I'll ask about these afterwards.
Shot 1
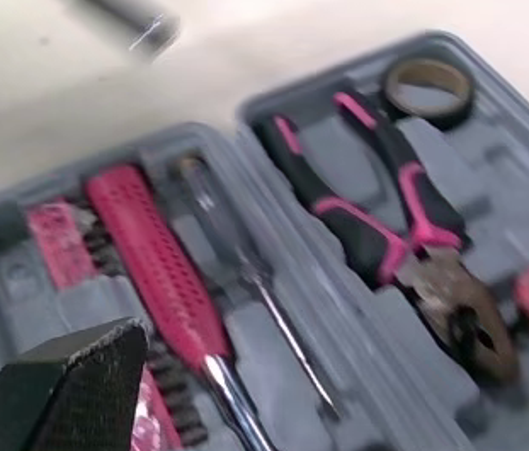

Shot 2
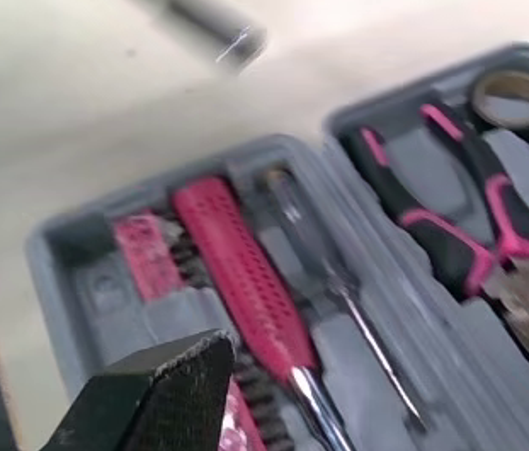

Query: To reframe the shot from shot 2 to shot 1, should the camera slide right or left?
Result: right
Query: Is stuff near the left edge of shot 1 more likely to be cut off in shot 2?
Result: no
